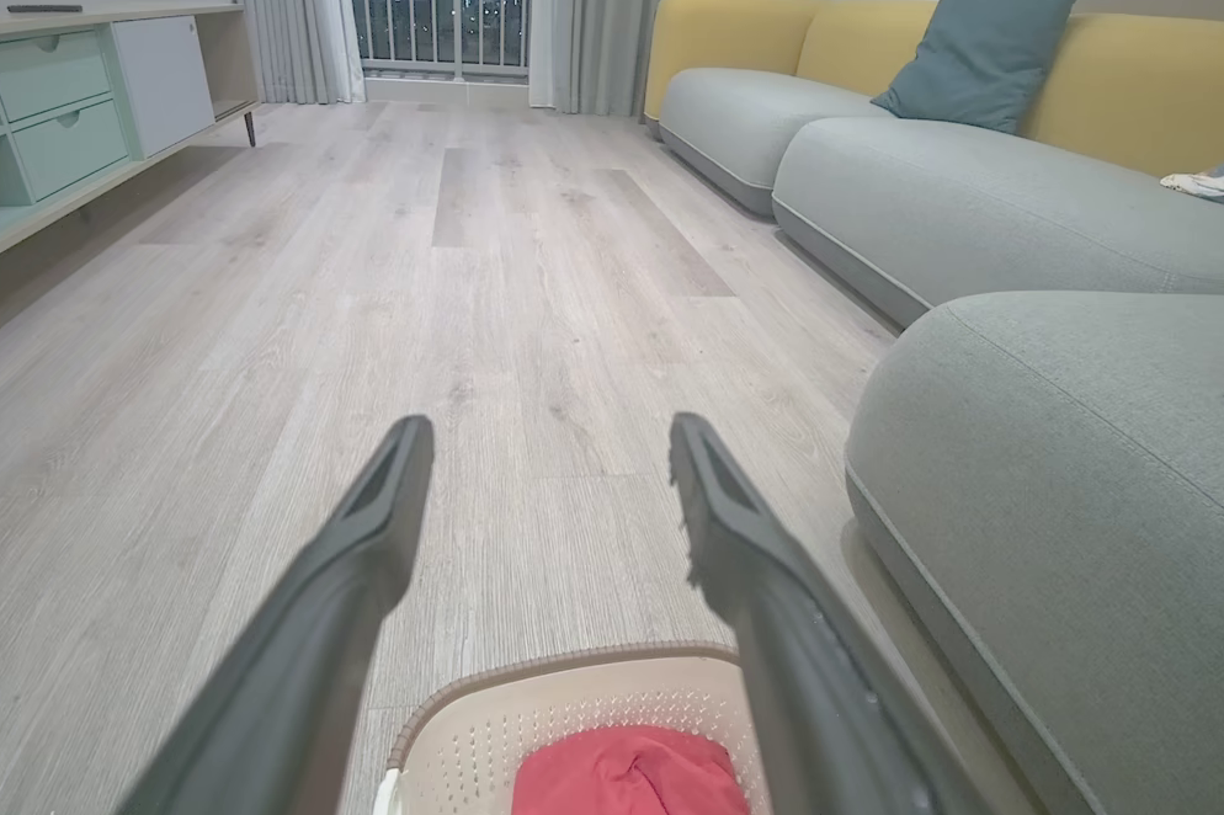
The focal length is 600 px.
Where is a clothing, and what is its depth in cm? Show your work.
Position in the image: (624, 773)
Edges: (517, 773), (734, 773)
Size in the image = 734 − 517 = 217 px
Real size ≈ 16.8 cm
Depth = focal length × real size / size in the image = 600 × 16.8 / 217 = 46.5 cm
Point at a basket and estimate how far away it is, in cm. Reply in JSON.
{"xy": [663, 683], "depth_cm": 47.0}
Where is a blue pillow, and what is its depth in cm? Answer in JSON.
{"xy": [974, 74], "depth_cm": 158.3}
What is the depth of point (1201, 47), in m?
1.16
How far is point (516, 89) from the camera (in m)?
3.54
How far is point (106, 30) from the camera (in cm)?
129.2
